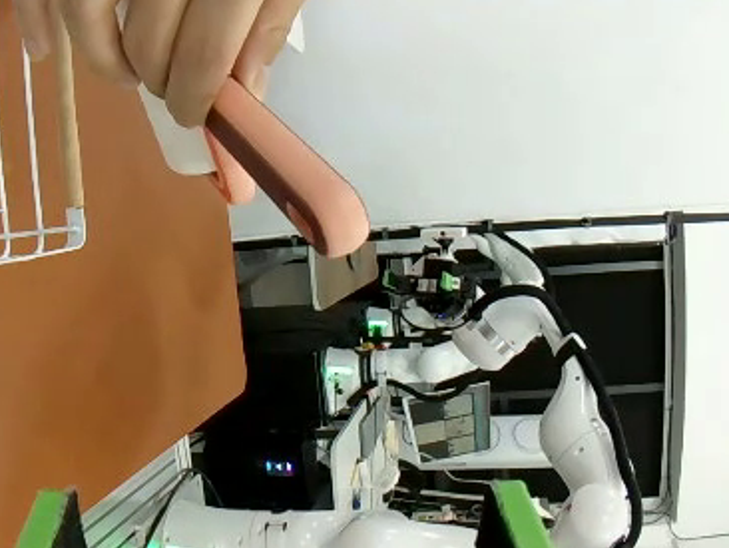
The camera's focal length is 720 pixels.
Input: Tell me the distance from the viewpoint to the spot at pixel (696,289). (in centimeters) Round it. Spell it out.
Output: three hundred ninety-six centimetres
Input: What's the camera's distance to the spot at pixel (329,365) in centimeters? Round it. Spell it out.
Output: two hundred twelve centimetres
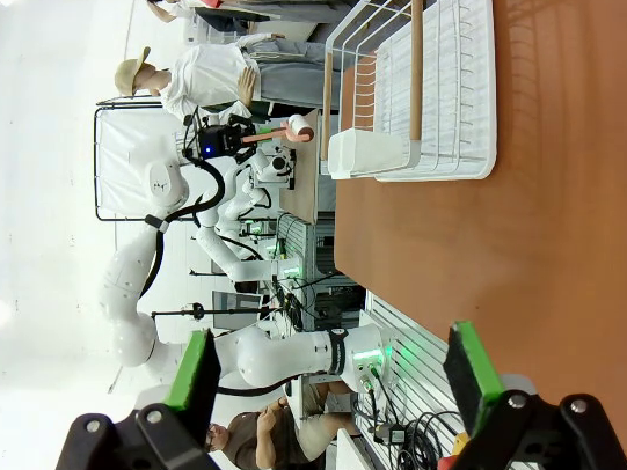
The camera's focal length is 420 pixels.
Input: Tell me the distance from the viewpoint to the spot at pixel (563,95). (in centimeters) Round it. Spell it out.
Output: forty-one centimetres
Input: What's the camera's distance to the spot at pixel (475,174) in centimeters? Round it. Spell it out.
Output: fifty-seven centimetres
